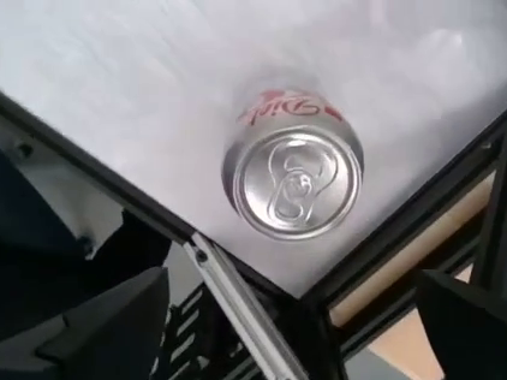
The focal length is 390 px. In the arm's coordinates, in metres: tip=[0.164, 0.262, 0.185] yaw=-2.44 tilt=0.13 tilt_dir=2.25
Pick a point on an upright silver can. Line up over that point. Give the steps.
Upright silver can: pixel (292, 180)
Spot straight below the gripper: (284, 191)
Error right in the picture ≈ 0.004 m
Error up in the picture ≈ 0.005 m
Picture right, in the arm's axes = (cos(yaw), sin(yaw)) = (cos(-2.44), sin(-2.44)) = (-0.764, -0.645)
Picture up, in the arm's axes = (-sin(yaw), cos(yaw)) = (0.645, -0.764)
Move = error right × picture right + error up × picture up = 0.004 × (-0.764, -0.645) + 0.005 × (0.645, -0.764) = (0.000, -0.006) m
Goal = tip + move = (0.164, 0.262) + (0.000, -0.006) = (0.164, 0.256) m
Distance to move = √(0.000² + (-0.006)²) = 0.006 m
Lined up before the move (within 0.02 m)? 0.006 < 0.02, so yes
